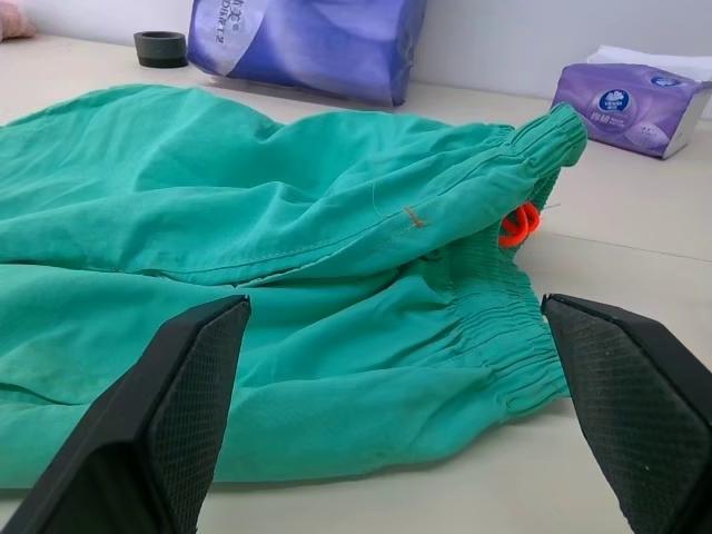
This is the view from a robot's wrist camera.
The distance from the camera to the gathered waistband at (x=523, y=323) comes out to 188 millimeters.
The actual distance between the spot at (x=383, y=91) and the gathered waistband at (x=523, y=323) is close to 341 millimeters.
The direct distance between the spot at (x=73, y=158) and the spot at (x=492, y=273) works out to 267 millimeters.
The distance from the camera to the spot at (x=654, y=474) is 66 millimeters.
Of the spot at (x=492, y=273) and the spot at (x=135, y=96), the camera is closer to the spot at (x=492, y=273).
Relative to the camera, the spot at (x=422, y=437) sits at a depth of 144 millimeters.
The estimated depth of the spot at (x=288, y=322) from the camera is 186 millimeters.
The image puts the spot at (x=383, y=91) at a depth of 457 millimeters.
